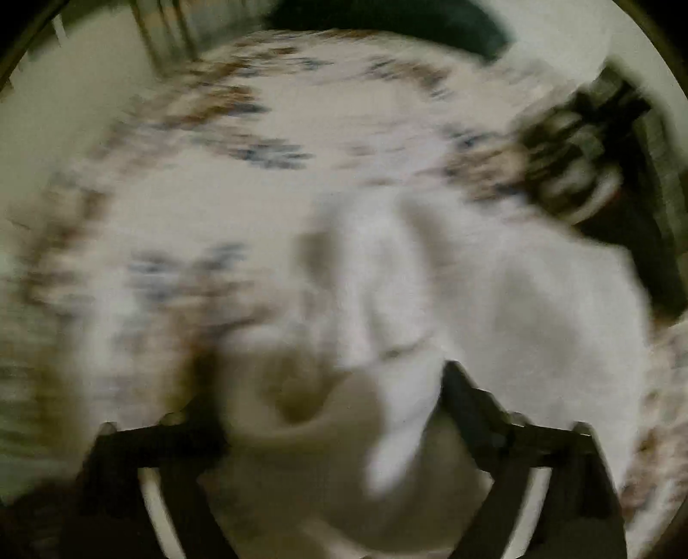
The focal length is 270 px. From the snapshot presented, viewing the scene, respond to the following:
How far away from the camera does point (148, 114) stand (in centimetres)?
41.8

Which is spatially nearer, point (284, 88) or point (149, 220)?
point (149, 220)

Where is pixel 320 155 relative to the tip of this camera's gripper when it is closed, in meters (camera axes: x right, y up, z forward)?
(-0.029, 0.194, 0.153)

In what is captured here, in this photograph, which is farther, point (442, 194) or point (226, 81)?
point (226, 81)

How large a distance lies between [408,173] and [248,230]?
0.590ft

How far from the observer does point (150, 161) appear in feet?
1.053

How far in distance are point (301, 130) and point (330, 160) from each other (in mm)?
86

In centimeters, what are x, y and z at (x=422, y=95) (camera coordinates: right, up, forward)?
(13.5, 33.5, 34.9)

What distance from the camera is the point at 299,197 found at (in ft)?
0.843

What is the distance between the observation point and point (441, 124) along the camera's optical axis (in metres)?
0.308

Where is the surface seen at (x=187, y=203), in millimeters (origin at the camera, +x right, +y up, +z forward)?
(-188, 105, 268)

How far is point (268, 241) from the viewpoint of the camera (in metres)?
0.236

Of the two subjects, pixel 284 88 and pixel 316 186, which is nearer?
pixel 316 186

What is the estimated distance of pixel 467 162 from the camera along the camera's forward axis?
273 millimetres

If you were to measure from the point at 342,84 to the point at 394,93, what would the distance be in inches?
3.72

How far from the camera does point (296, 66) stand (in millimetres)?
423

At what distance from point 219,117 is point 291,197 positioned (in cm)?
27.1

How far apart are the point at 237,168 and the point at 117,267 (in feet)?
0.657

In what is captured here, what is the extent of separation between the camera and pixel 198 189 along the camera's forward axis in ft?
0.904

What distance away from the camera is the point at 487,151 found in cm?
28.5

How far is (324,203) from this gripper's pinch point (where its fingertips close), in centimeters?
17.4

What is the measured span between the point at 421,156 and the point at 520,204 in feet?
0.428

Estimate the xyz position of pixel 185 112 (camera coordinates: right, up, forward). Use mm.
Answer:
(-325, 368, 380)

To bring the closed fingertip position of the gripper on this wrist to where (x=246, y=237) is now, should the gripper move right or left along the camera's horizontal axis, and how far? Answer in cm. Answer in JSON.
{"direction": "left", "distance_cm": 9.4}
